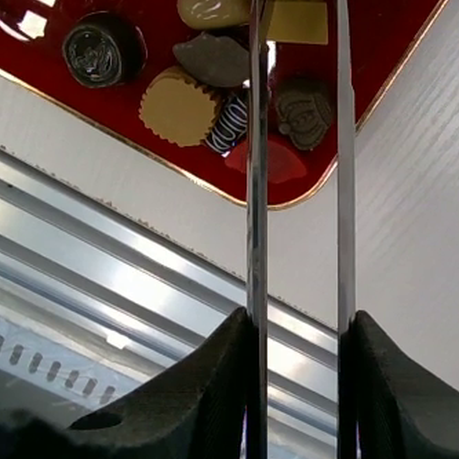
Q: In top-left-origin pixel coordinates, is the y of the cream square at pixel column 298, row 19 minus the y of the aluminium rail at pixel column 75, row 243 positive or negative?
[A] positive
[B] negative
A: B
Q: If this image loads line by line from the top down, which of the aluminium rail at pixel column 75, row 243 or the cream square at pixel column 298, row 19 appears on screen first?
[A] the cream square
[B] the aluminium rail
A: A
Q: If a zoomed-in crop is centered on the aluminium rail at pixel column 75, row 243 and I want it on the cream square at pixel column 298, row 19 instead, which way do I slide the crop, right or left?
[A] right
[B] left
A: A
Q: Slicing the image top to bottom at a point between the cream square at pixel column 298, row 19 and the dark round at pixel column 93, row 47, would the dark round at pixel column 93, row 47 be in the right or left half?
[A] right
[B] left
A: B
